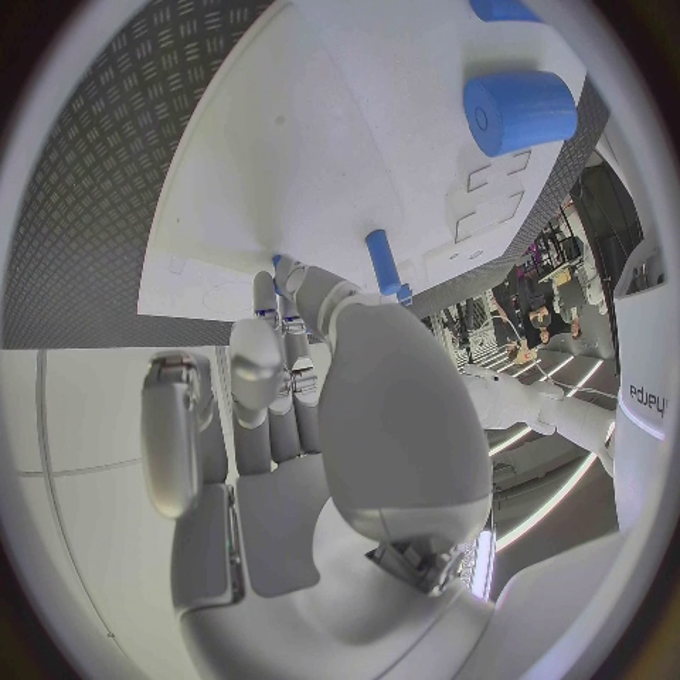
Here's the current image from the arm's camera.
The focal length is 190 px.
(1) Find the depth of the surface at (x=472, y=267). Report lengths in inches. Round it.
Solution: ~11 inches.
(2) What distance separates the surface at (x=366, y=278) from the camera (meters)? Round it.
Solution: ~0.22 meters.
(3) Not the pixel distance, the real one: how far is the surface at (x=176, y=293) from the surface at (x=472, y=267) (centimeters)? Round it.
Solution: ~43 centimeters.
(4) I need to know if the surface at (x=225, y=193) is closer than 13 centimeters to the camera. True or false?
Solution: True.
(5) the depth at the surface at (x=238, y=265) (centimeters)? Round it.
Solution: ~14 centimeters.
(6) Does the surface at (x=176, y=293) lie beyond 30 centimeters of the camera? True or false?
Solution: False.
